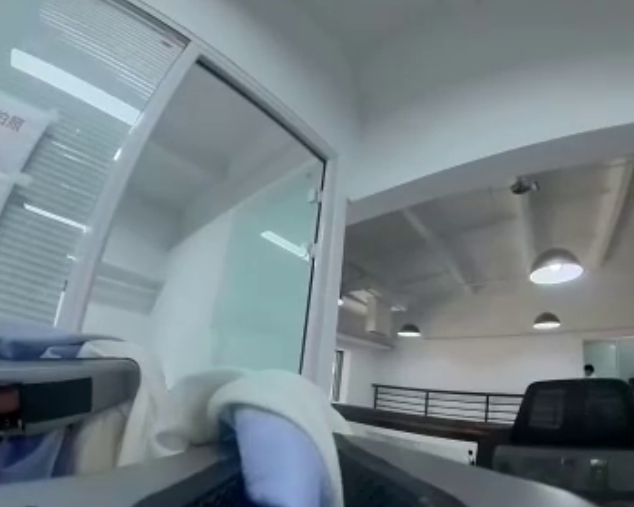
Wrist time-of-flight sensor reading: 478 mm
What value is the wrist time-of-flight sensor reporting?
The wrist time-of-flight sensor is reporting 478 mm.
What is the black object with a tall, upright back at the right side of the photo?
It looks like an office chair.
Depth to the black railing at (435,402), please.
5.93 m.
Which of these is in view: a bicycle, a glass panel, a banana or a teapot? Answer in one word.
Glass
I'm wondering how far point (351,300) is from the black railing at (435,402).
3.91 m.
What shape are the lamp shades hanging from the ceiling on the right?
Dome-shaped
